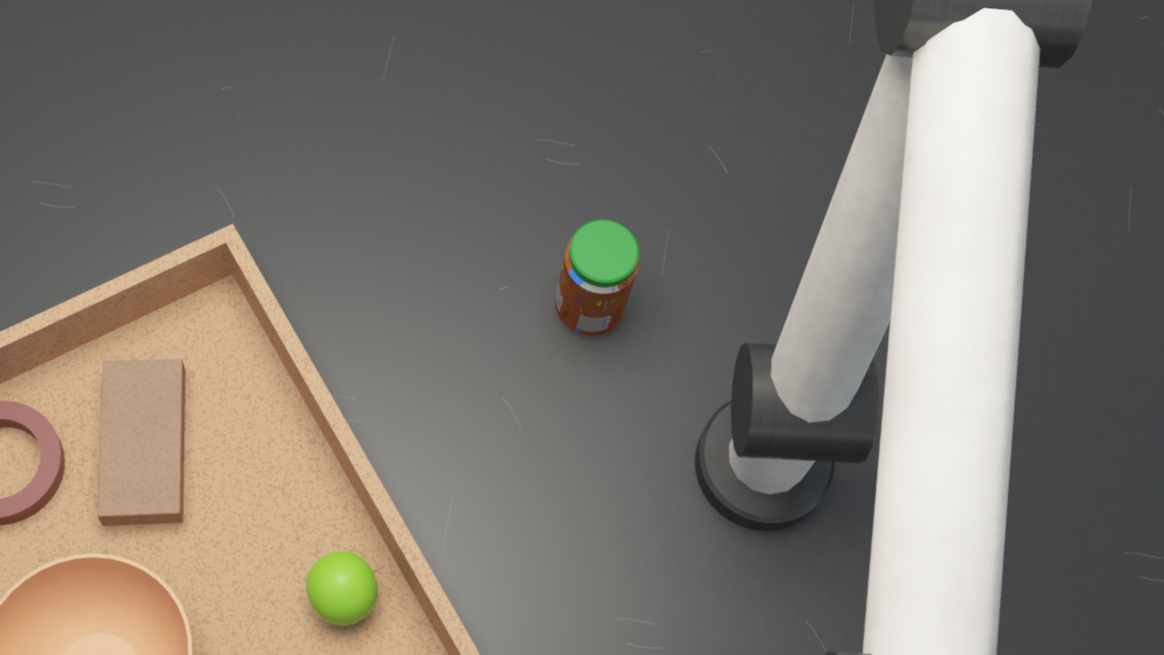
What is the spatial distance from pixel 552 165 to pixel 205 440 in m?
0.445

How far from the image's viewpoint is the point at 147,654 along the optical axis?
4.880 feet

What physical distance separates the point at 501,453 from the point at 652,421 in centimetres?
14.9

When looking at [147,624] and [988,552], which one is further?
[147,624]

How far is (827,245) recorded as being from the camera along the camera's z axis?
1.254 metres

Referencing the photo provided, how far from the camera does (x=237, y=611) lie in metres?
1.517

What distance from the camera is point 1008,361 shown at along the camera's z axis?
38.62 inches

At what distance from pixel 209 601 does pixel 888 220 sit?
71.5 centimetres

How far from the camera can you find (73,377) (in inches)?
62.39

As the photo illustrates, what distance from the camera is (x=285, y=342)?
5.066 ft

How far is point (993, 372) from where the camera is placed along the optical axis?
97.4 centimetres

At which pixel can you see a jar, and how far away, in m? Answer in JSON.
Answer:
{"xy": [597, 277], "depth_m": 1.545}

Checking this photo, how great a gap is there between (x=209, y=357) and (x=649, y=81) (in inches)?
21.24

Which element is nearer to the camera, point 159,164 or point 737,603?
point 737,603

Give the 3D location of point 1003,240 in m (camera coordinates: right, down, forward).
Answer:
(0.245, -0.050, 0.985)

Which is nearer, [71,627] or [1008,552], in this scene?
[71,627]

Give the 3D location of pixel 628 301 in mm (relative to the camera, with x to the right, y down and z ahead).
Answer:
(47, -26, 1680)

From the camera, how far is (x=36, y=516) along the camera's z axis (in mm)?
1531
